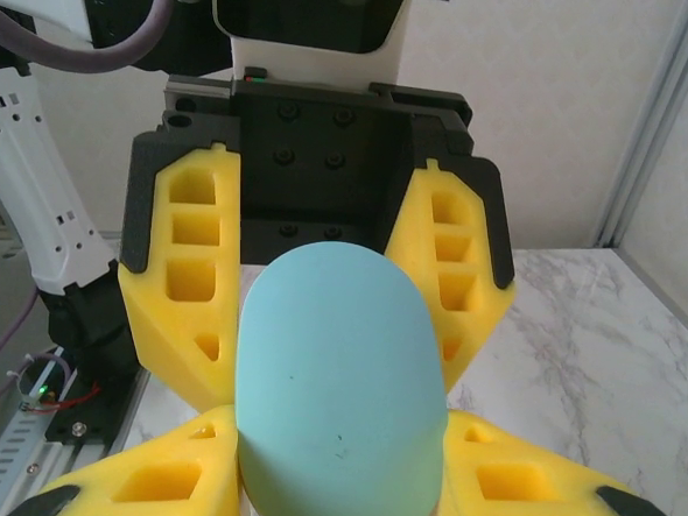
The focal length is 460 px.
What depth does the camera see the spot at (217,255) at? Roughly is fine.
About 10 cm.
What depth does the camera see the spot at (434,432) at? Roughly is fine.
About 8 cm.
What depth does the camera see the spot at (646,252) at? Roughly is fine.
About 76 cm.
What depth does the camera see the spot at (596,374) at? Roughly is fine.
About 56 cm.
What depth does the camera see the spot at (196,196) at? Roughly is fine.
About 11 cm.
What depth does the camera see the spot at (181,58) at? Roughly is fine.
About 21 cm.
